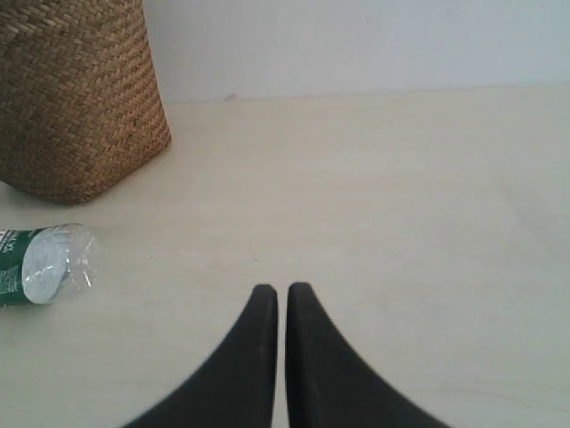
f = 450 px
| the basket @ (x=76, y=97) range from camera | 45.0 cm |
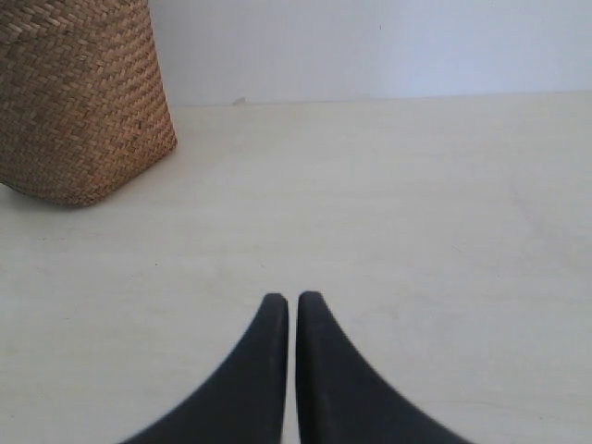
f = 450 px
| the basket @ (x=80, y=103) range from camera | 45.4 cm |
